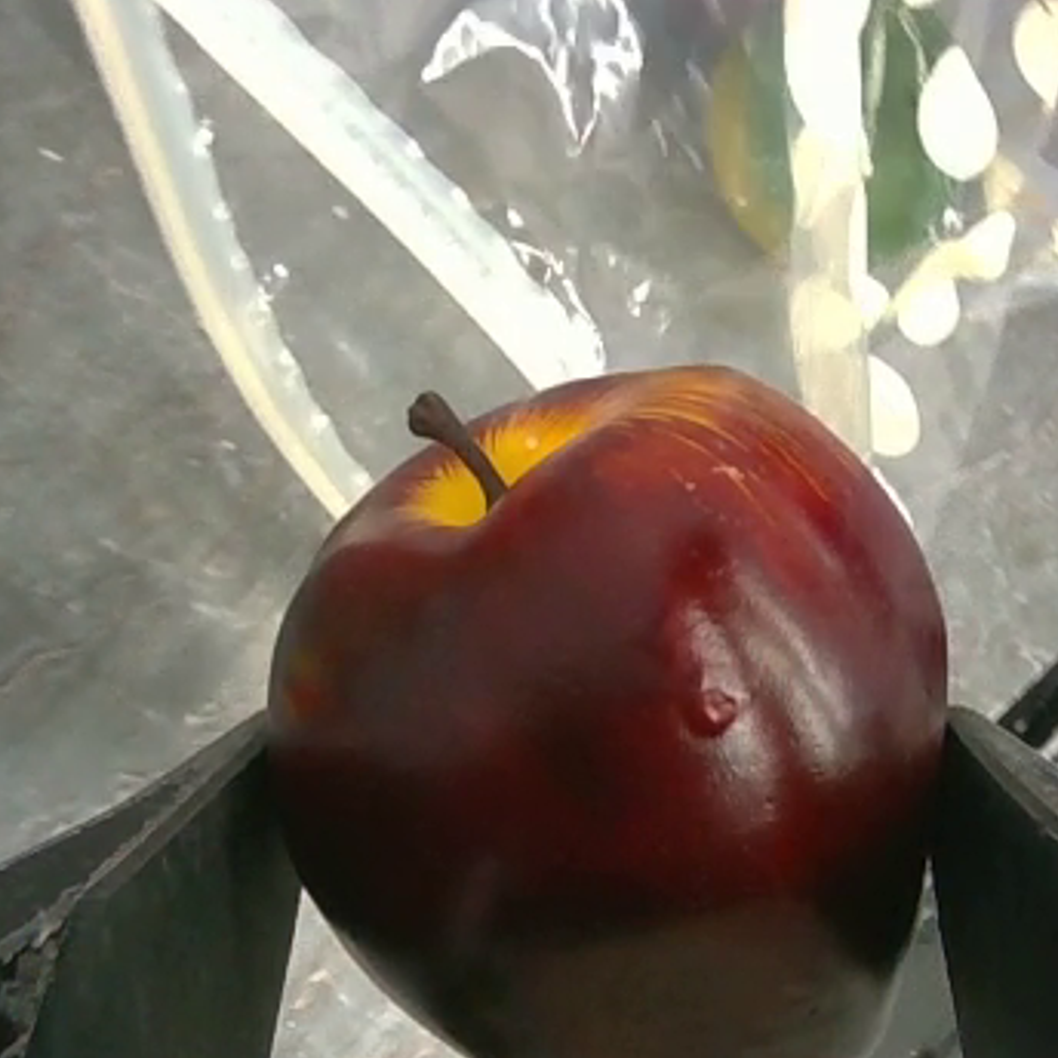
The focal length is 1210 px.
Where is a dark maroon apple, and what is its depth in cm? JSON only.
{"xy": [604, 705], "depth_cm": 10.2}
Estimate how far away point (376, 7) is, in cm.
29.4
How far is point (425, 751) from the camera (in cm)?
10.6
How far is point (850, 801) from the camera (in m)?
0.108
